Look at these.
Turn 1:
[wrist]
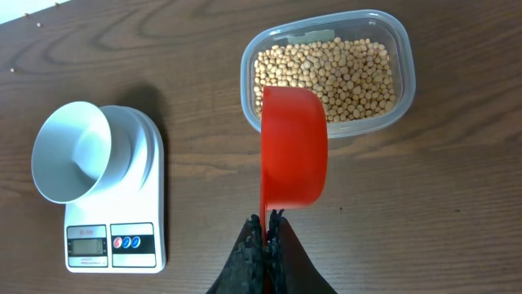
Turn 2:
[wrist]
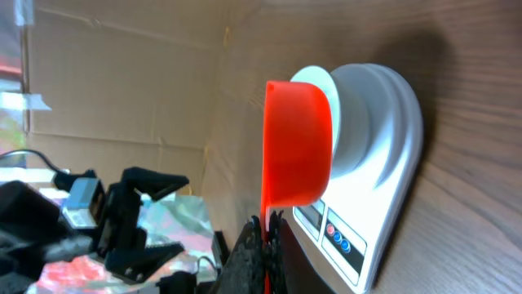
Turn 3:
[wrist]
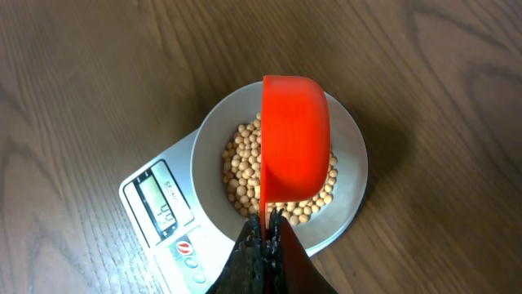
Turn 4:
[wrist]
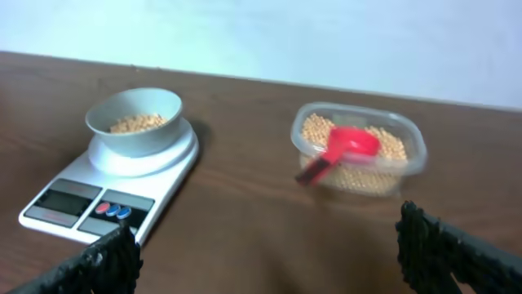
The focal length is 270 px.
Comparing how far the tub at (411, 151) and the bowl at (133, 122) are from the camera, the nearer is the tub.
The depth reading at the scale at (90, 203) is 12 inches.
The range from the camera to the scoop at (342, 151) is 12 inches.
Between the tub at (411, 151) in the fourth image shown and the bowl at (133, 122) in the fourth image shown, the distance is 15 inches.
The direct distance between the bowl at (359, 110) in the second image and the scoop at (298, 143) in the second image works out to 6 inches.
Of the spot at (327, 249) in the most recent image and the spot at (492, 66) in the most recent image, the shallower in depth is the spot at (327, 249) in the most recent image.
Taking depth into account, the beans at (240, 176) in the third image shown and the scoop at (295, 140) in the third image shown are 5 inches apart.
